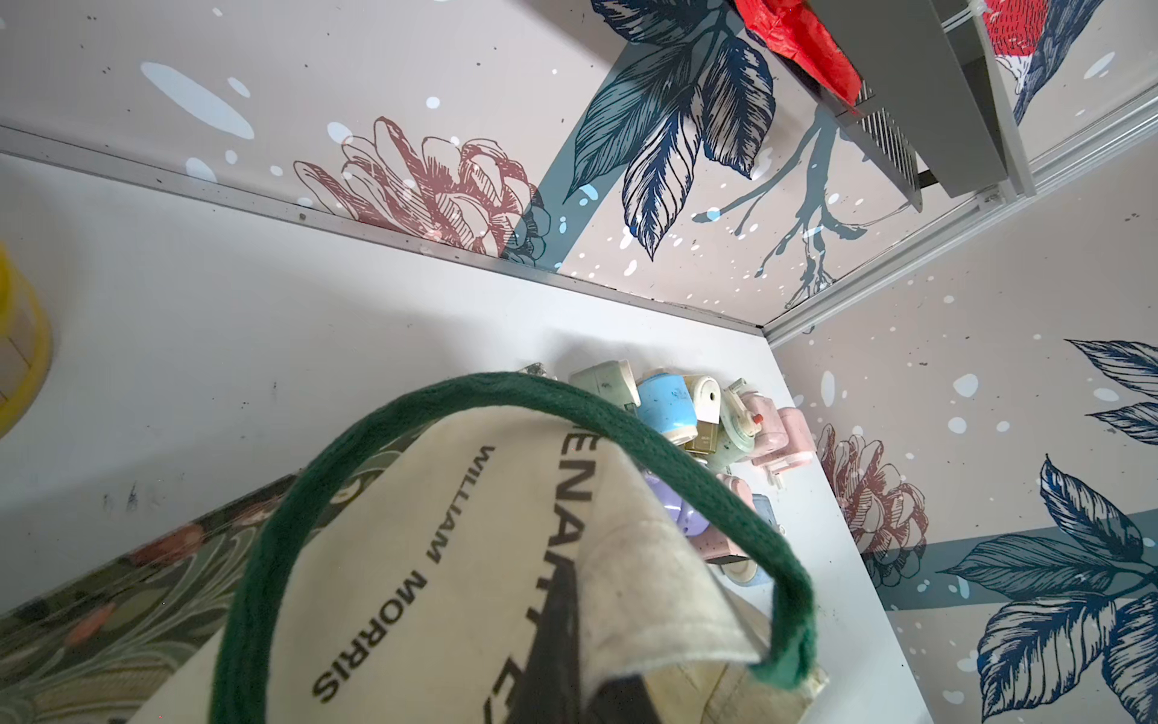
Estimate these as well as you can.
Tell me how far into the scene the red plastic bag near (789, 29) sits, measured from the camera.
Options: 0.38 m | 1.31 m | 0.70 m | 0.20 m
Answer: 0.20 m
